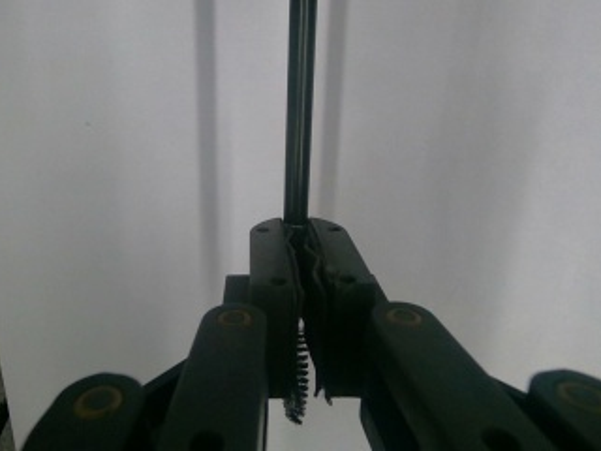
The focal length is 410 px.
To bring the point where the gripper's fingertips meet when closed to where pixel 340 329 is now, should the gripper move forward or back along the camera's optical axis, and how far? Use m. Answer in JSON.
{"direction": "back", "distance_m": 0.038}

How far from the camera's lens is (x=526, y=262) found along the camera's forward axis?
175mm

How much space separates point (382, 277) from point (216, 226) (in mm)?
70

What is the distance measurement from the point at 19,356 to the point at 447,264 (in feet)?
0.598

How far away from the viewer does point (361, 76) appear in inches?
5.73

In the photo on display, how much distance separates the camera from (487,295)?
0.582ft

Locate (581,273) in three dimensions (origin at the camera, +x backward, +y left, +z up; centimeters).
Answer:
(-17.9, -11.5, -2.0)

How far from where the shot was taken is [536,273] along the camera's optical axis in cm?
17.7

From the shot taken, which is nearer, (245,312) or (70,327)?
(245,312)

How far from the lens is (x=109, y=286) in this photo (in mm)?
157

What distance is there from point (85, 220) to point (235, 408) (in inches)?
4.94

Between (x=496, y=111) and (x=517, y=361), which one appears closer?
(x=496, y=111)

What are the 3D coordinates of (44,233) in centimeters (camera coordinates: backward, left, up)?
(-14.8, 9.9, -0.3)

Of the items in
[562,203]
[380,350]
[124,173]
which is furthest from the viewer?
[562,203]

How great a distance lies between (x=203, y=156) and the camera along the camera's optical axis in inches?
5.77

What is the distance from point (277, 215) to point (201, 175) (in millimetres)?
32

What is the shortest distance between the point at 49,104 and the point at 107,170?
29mm

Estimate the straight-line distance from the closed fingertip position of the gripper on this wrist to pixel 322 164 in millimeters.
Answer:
51

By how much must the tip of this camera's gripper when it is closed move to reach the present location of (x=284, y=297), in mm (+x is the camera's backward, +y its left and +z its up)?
(40, 1, -6)

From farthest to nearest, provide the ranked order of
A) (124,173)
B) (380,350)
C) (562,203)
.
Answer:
(562,203) → (124,173) → (380,350)

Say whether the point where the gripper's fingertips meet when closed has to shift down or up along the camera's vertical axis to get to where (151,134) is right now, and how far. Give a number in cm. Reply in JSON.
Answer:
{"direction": "up", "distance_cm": 3.9}

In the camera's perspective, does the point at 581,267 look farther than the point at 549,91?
Yes

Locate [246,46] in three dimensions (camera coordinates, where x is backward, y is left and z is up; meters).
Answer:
(-0.138, 0.018, 0.061)

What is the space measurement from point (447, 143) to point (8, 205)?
0.166 m

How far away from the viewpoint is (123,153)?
143 mm

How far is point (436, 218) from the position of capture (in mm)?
165

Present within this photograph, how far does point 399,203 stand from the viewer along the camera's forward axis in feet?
0.529
